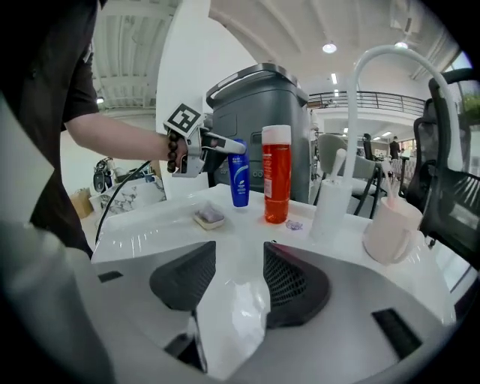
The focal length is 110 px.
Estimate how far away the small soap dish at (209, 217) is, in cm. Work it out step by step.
True span: about 7.3 cm
Opposite edges: (201, 225), (217, 209)
Span in pixels = sqrt((217 - 201)^2 + (225 - 209)^2) = 23 px
Depth = focal length * true span / span in pixels = 110 * 7.3 / 23 = 34.9 cm
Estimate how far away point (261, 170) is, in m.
0.502
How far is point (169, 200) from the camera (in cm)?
37.2
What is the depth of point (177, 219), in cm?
34.0
